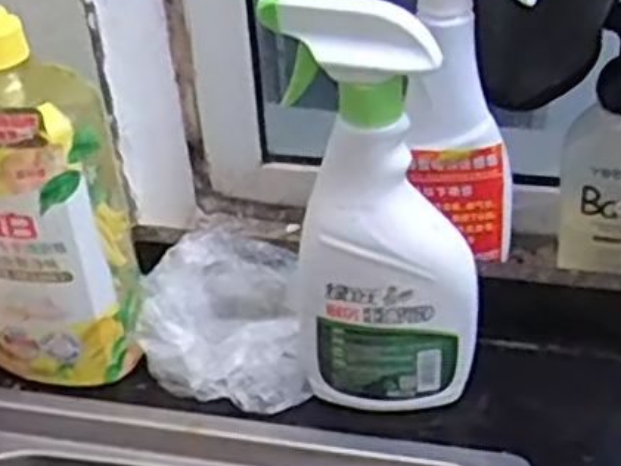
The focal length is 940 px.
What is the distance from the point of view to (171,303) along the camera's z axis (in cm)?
59.5

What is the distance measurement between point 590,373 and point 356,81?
0.26 m

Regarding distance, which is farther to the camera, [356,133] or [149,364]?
[149,364]

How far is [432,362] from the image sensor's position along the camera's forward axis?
1.752 feet

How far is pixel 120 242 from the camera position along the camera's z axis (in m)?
0.56

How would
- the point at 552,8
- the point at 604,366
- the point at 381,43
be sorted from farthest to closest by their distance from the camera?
the point at 604,366, the point at 552,8, the point at 381,43

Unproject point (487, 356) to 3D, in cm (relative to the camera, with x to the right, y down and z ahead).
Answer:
(11.2, 7.8, 58.4)

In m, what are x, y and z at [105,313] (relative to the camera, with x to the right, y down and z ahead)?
(-0.120, 0.047, 0.563)

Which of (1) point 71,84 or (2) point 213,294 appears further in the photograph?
(2) point 213,294

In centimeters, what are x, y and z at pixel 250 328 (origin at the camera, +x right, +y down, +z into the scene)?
(-3.9, 6.2, 61.4)

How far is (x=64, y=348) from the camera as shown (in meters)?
0.57

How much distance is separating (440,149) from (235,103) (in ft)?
0.64

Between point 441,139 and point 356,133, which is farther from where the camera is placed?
point 441,139

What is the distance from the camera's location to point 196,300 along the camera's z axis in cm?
60.3

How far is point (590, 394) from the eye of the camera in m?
0.57

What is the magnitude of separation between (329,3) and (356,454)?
9.98 inches

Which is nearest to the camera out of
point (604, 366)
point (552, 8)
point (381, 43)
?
point (381, 43)

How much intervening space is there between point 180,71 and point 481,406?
1.080 ft

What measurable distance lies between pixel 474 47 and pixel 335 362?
0.660ft

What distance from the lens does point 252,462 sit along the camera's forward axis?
54.4cm

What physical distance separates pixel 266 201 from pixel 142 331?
194 mm

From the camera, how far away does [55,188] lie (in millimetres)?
513

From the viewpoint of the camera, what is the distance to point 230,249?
604mm
